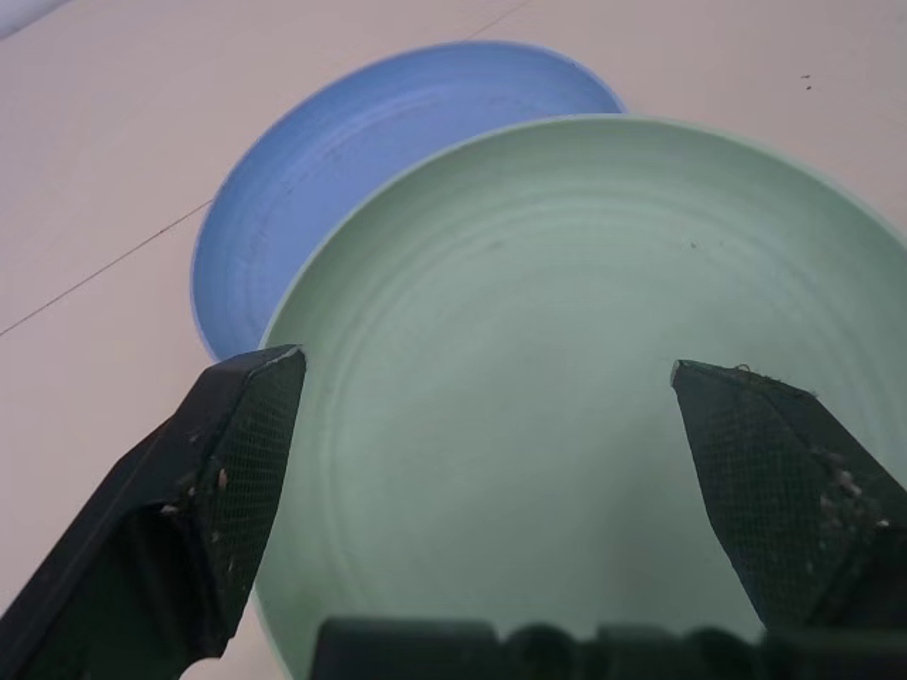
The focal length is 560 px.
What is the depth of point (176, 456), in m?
0.065
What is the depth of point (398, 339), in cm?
18.0
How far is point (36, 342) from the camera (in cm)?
28.8
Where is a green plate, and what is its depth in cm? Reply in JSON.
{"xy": [492, 322], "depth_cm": 18.4}
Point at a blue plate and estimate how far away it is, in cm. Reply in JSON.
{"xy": [411, 105], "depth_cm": 28.2}
